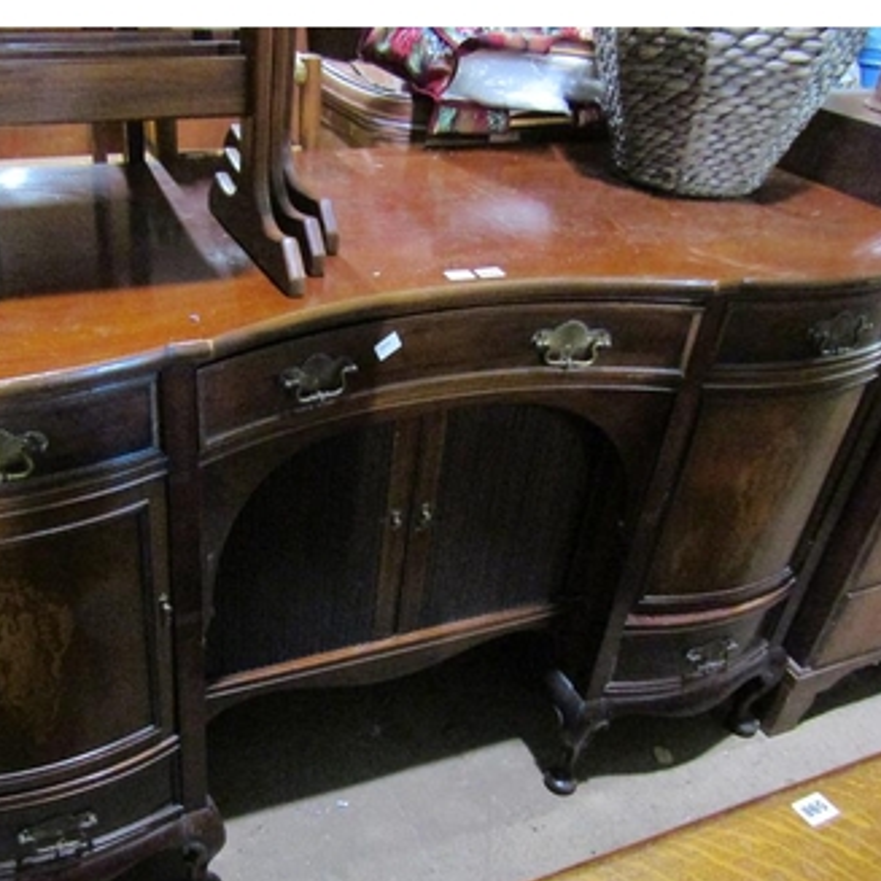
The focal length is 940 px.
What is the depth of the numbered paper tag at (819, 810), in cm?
98.4
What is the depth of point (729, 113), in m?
1.148
